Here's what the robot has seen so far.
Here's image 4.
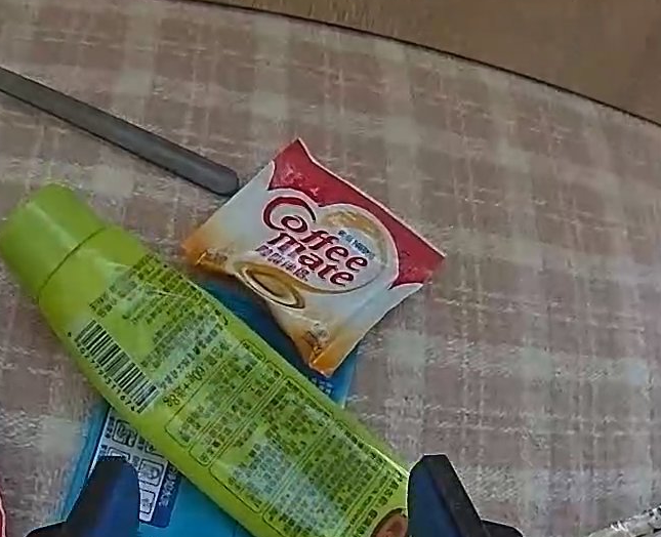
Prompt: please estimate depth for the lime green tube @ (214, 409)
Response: Approximately 6.0 inches.

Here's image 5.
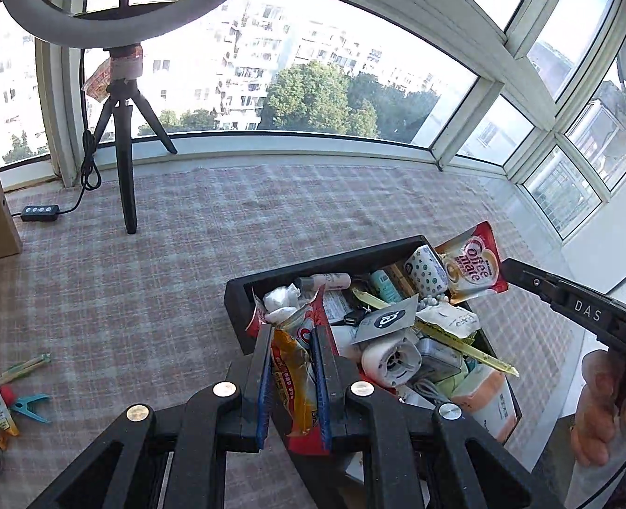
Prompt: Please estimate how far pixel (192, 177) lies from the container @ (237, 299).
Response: Approximately 9.2 inches.

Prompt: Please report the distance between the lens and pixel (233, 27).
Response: Approximately 11.8 inches.

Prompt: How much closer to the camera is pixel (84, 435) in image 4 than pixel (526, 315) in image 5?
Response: 15.0 inches.

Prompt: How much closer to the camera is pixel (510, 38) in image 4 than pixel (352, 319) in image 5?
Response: 3.2 inches.

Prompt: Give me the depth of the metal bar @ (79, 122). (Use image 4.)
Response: Approximately 7.3 inches.

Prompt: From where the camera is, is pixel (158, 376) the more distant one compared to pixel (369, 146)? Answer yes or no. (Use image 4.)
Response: No.

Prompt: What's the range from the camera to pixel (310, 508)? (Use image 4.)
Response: Approximately 5.9 inches.

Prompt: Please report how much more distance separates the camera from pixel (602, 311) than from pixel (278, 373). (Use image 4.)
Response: Approximately 2.1 inches.

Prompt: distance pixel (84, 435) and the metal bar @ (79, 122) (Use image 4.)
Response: Approximately 3.9 inches.

